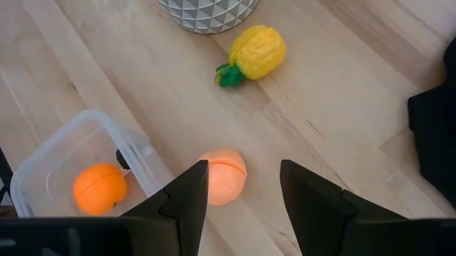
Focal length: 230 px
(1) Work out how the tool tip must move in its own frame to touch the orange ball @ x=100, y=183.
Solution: 14.2 cm to the left, 8.2 cm down and 10.8 cm forward
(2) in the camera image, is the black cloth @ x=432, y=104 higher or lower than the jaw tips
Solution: higher
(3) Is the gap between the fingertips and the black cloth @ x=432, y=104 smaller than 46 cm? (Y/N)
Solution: Y
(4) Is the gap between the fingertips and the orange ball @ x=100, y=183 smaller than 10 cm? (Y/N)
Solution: N
